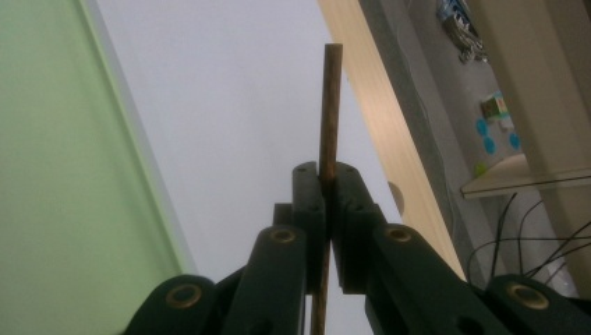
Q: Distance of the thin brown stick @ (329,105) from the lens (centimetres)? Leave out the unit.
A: 9.0
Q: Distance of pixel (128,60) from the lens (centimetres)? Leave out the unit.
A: 22.0
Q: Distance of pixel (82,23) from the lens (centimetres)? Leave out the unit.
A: 20.7
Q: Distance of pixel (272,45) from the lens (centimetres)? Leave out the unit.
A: 28.9
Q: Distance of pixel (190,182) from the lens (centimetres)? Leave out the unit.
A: 22.7
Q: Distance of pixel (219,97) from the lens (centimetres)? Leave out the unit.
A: 25.2
